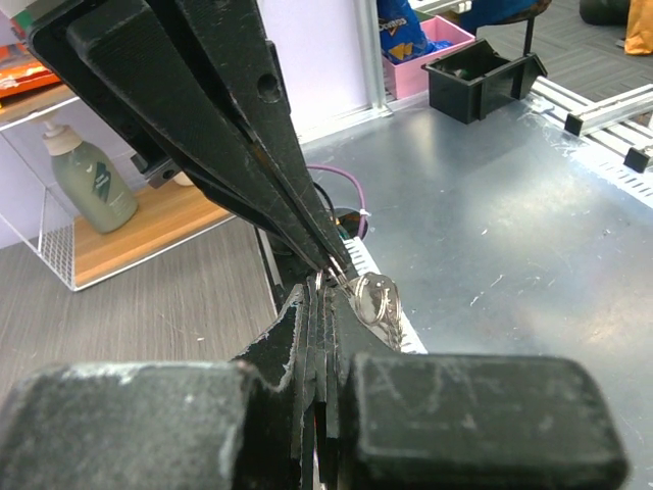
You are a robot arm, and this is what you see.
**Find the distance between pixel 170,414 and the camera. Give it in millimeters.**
31 mm from the camera.

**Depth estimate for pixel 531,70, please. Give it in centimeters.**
Pixel 531,70 sits about 67.0 cm away.

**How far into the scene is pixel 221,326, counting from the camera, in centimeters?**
It's about 49.0 cm away.

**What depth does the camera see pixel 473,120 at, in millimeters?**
Close to 682 mm.

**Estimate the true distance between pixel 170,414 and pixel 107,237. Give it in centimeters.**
Looks like 70.2 cm.

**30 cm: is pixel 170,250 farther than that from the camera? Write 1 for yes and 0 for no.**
1

